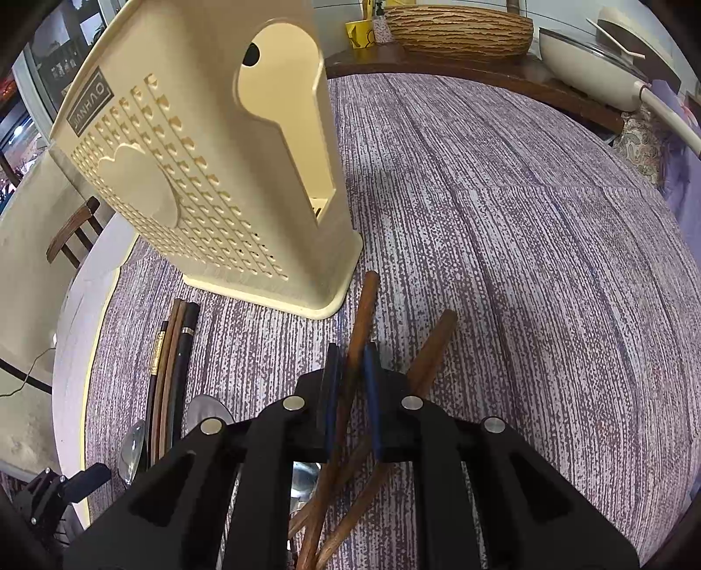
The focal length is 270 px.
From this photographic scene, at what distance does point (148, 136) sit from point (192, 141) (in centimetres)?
1.9

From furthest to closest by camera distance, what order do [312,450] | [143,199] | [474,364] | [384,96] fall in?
1. [384,96]
2. [474,364]
3. [143,199]
4. [312,450]

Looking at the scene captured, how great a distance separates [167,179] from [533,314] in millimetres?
178

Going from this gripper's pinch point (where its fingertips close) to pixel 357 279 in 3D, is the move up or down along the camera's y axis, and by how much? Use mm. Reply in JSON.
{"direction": "up", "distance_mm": 38}

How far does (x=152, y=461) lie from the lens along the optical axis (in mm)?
104

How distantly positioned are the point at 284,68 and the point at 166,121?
0.06m

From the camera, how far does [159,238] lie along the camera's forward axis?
0.419 ft

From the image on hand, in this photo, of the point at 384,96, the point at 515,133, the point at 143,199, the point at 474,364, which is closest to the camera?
the point at 143,199

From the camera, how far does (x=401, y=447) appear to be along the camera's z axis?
0.06 m

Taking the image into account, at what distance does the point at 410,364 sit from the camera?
12.3 centimetres

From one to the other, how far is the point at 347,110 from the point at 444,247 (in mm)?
245

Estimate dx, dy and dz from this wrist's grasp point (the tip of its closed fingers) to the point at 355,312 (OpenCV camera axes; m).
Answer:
(0.001, -0.021, 0.014)

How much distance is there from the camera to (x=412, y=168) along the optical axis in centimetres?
19.8

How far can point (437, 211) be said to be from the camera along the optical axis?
0.17 m

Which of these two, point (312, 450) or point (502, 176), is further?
point (502, 176)

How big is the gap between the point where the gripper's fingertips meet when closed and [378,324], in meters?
0.02

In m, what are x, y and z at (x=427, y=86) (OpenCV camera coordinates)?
(0.112, -0.290, 0.310)

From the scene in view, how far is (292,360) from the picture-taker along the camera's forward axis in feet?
0.44

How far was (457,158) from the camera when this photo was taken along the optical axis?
0.656 feet

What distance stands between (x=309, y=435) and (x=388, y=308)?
86 millimetres

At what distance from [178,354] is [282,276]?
0.10 m

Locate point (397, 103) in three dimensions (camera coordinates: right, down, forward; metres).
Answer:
(0.057, -0.224, 0.280)

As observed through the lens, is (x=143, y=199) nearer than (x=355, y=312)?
Yes

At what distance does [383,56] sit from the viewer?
0.48 meters

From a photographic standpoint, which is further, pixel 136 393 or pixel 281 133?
pixel 136 393

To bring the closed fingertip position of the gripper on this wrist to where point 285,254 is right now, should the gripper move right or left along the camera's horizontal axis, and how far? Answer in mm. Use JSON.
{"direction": "left", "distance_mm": 27}

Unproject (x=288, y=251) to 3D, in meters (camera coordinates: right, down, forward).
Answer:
(-0.024, -0.012, 0.101)
